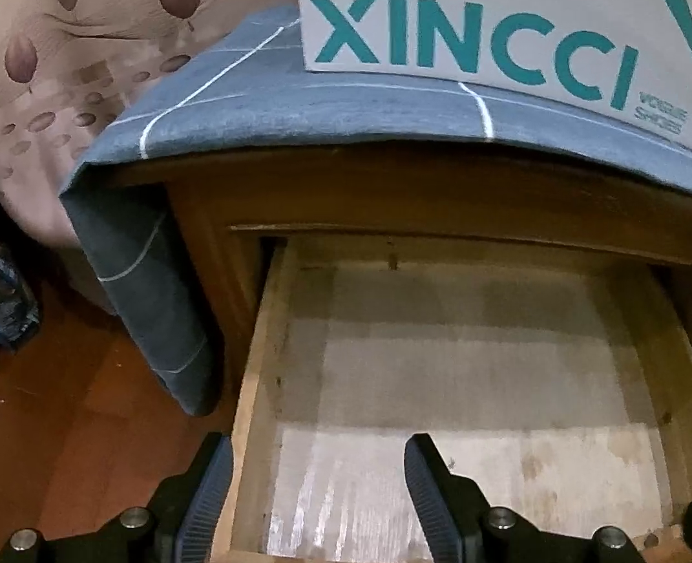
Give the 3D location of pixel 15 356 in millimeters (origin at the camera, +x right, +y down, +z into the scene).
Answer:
(-737, 143, 650)

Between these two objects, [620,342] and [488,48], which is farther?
[620,342]

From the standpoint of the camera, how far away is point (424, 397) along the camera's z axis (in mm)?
305

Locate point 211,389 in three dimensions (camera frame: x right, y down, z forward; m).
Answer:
(-0.138, 0.110, 0.382)

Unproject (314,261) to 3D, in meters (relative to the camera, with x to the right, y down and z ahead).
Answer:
(-0.032, -0.020, 0.399)

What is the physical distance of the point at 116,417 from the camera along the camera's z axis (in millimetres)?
563

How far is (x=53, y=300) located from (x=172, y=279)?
2.500 feet

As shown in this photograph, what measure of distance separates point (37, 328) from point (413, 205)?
0.884 metres

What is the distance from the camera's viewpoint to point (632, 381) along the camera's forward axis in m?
0.303

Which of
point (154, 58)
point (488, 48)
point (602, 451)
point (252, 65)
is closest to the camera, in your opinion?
point (488, 48)

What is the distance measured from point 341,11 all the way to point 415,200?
0.108 meters

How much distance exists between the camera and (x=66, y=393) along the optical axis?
0.590 meters

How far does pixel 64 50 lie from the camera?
1.254 ft

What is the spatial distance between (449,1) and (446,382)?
273mm

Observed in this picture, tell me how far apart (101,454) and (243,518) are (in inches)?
19.09

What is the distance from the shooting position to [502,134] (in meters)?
0.127

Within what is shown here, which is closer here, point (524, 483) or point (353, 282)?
point (524, 483)

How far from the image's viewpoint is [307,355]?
332 millimetres

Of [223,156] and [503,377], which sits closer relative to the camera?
[223,156]

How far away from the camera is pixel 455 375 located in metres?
0.319

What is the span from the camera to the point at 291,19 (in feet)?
1.108

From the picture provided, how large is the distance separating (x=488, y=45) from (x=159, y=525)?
0.719ft

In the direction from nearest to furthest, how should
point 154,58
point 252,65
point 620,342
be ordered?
point 252,65
point 620,342
point 154,58
